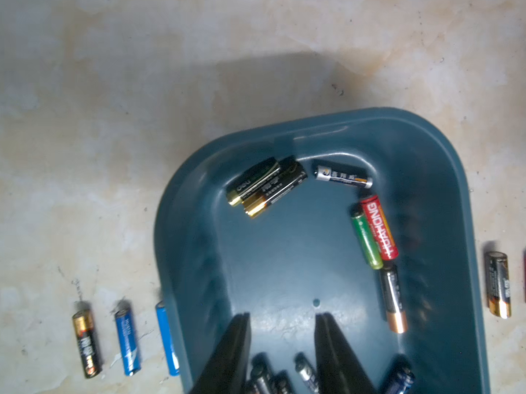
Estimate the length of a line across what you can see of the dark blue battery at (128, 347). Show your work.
Actual size ≈ 4.5 cm
Edges: (122, 308), (133, 374)
Size in the image = √((133 − 122)² + (374 − 308)²) = 67 px
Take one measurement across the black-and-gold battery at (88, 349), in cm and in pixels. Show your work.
Actual size ≈ 4.5 cm
Edges: (80, 310), (94, 376)
Size in the image = √((94 − 80)² + (376 − 310)²) = 67 px
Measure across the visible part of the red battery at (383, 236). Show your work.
Actual size ≈ 4.9 cm
Edges: (368, 197), (392, 259)
Size in the image = √((392 − 368)² + (259 − 197)²) = 66 px
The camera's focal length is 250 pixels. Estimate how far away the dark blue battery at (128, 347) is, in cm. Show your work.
Depth = focal length × actual size ÷ size in the image = 250 × 4.5 ÷ 67 = 16.8 cm
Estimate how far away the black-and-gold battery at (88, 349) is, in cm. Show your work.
Depth = focal length × actual size ÷ size in the image = 250 × 4.5 ÷ 67 = 16.8 cm
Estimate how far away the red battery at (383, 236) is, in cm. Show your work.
Depth = focal length × actual size ÷ size in the image = 250 × 4.9 ÷ 66 = 18.6 cm
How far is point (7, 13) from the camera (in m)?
0.159
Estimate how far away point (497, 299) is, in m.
0.203
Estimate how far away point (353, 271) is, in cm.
19.4
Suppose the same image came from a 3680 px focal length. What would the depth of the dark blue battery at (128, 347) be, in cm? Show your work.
Depth = focal length × actual size ÷ size in the image = 3680 × 4.5 ÷ 67 = 247.2 cm
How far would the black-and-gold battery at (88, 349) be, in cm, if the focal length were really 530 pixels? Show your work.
Depth = focal length × actual size ÷ size in the image = 530 × 4.5 ÷ 67 = 35.6 cm
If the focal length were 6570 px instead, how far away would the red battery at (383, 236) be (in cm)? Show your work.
Depth = focal length × actual size ÷ size in the image = 6570 × 4.9 ÷ 66 = 487.8 cm
